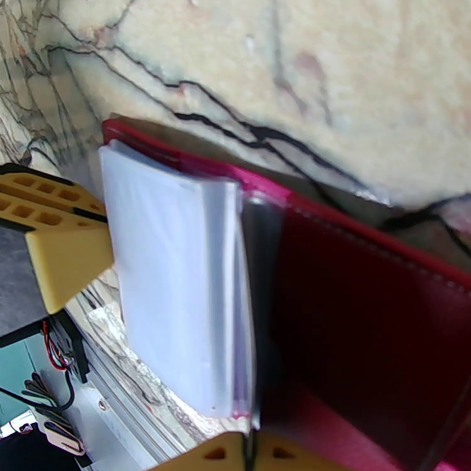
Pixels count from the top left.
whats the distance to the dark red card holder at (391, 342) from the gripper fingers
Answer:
35 mm.
